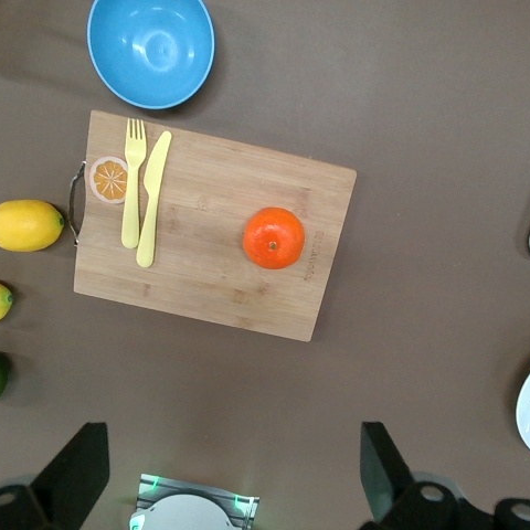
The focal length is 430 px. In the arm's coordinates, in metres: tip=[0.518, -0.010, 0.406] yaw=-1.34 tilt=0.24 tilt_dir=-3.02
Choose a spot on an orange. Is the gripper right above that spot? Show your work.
Orange: at (273, 237)
Spot straight below the gripper: (261, 227)
Offset right in the picture ≈ 0.013 m
Offset up in the picture ≈ -0.011 m
Picture right, in the arm's axes = (cos(yaw), sin(yaw)) = (cos(-1.34), sin(-1.34)) = (0.229, -0.973)
Picture up, in the arm's axes = (-sin(yaw), cos(yaw)) = (0.973, 0.229)
Move = offset right × picture right + offset up × picture up = 0.013 × (0.229, -0.973) + (-0.011) × (0.973, 0.229) = (-0.008, -0.015) m
Goal = tip + move = (0.518, -0.010) + (-0.008, -0.015) = (0.510, -0.025) m
Distance to move = √((-0.008)² + (-0.015)²) = 0.017 m
Lined up (within 0.02 m)? 0.017 < 0.02, so yes
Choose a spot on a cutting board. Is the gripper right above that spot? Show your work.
Cutting board: at (201, 276)
Spot straight below the gripper: (261, 227)
Offset right in the picture ≈ -0.083 m
Offset up in the picture ≈ -0.077 m
Picture right, in the arm's axes = (cos(yaw), sin(yaw)) = (cos(-1.34), sin(-1.34)) = (0.229, -0.973)
Picture up, in the arm's axes = (-sin(yaw), cos(yaw)) = (0.973, 0.229)
Move = offset right × picture right + offset up × picture up = -0.083 × (0.229, -0.973) + (-0.077) × (0.973, 0.229) = (-0.094, 0.063) m
Goal = tip + move = (0.518, -0.010) + (-0.094, 0.063) = (0.424, 0.053) m
Distance to move = √((-0.094)² + 0.063²) = 0.113 m
Lined up (within 0.02 m)? 0.113 ≥ 0.02, so no
